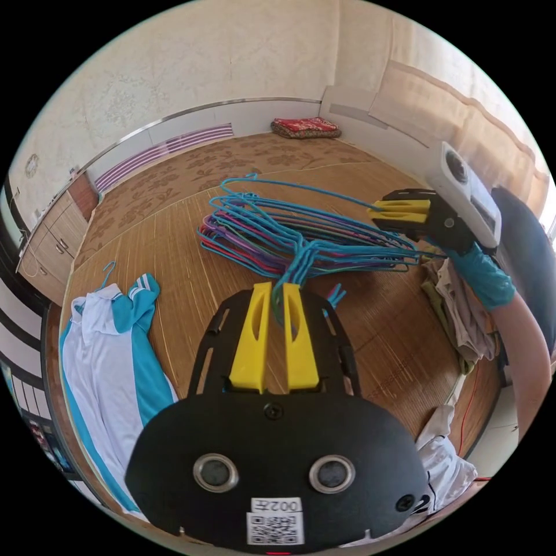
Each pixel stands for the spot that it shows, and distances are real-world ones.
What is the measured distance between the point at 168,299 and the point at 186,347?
12.4 cm

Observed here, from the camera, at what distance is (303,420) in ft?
0.139

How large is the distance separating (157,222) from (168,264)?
0.814 feet

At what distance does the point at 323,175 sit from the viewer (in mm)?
640

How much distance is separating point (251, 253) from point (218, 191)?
0.419 metres

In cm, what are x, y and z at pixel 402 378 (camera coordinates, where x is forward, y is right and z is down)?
(23.9, 24.7, 19.4)

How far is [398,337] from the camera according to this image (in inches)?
11.18

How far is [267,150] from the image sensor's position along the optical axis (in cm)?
83.4

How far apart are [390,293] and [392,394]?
0.226 meters

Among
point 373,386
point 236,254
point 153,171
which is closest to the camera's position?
point 373,386

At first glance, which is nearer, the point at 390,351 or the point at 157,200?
the point at 390,351

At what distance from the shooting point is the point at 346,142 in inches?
41.12

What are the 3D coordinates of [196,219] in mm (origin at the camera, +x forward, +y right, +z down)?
(461, -269, -198)

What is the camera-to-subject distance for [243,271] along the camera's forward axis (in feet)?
1.183

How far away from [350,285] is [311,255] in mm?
183

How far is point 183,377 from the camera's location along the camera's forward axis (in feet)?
0.791

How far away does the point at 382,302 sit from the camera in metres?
0.327

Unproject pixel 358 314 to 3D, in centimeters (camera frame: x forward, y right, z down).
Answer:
(31.2, 16.3, 6.8)

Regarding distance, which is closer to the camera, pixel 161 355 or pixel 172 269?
pixel 161 355

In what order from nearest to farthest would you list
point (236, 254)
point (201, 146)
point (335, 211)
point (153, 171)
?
point (236, 254) → point (335, 211) → point (153, 171) → point (201, 146)

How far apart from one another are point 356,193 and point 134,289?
800 mm

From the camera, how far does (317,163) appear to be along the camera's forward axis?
726mm

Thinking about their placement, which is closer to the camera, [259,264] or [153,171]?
[259,264]
